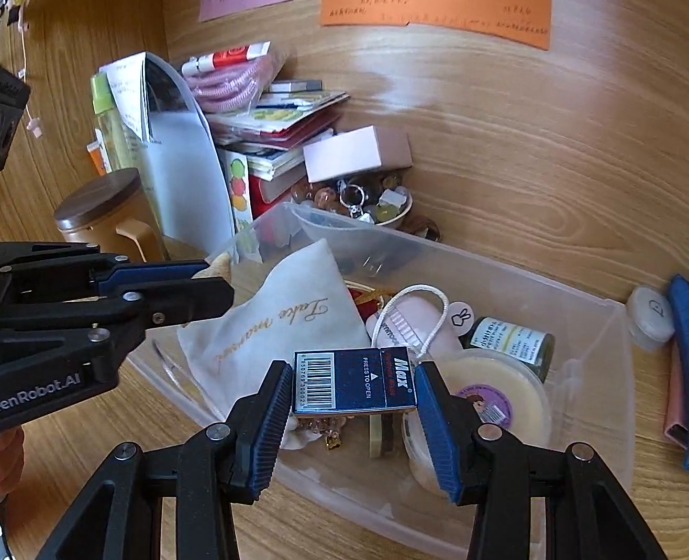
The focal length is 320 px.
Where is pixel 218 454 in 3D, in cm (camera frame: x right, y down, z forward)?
(-3.2, 4.4, 6.9)

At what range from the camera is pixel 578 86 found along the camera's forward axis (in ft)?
0.57

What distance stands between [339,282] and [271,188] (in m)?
0.13

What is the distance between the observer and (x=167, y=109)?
23.0 centimetres

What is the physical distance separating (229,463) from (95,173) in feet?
1.40

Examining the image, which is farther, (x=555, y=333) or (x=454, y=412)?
(x=555, y=333)

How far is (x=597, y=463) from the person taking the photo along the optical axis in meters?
0.05

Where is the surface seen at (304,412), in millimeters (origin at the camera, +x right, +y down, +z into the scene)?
(-15, 49, 112)

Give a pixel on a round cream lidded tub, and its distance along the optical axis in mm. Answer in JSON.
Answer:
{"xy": [507, 393], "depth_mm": 126}

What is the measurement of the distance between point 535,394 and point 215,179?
28.1cm

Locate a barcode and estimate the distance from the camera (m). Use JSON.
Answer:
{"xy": [316, 382], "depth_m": 0.120}

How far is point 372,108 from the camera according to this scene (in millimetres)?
284

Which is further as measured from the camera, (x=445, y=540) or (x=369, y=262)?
(x=369, y=262)

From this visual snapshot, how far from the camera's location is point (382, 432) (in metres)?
0.15

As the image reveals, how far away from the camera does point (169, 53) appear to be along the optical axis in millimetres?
333

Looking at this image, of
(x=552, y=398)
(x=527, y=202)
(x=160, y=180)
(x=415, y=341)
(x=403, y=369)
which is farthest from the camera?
(x=160, y=180)

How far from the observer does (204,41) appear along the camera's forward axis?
1.000 feet

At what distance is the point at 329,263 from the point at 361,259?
57 mm

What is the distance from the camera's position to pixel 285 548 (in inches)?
5.06
